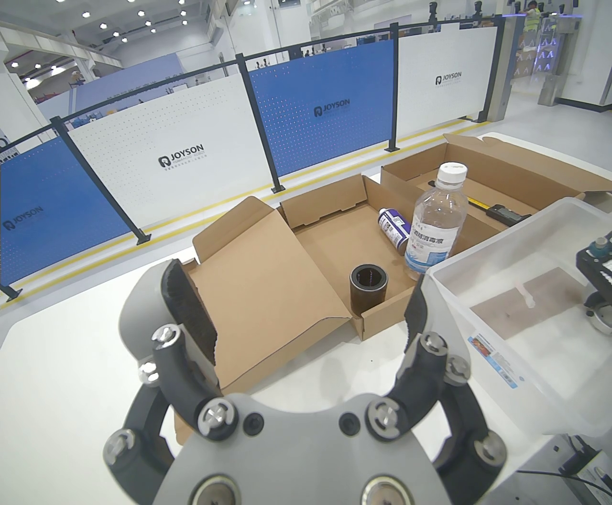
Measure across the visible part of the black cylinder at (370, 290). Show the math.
Real size: about 4.7 cm
Opposite edges: (349, 290), (386, 290)
Size in pixels = 386 - 349 = 37 px
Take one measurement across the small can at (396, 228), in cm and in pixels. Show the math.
Real size: about 4.4 cm
Opposite edges: (386, 236), (406, 221)
Size in pixels = sqrt((406 - 386)^2 + (236 - 221)^2) = 25 px
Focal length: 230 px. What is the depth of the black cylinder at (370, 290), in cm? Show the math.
Depth = focal length * real size / size in pixels = 230 * 4.7 / 37 = 29.2 cm
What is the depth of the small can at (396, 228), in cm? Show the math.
Depth = focal length * real size / size in pixels = 230 * 4.4 / 25 = 40.5 cm
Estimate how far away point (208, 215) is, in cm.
233.7
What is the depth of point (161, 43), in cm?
262.4
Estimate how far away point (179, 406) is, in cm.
6.5
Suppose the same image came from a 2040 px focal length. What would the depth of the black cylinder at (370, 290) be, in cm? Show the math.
Depth = focal length * real size / size in pixels = 2040 * 4.7 / 37 = 259.1 cm
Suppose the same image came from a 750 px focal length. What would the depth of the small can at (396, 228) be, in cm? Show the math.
Depth = focal length * real size / size in pixels = 750 * 4.4 / 25 = 132.0 cm
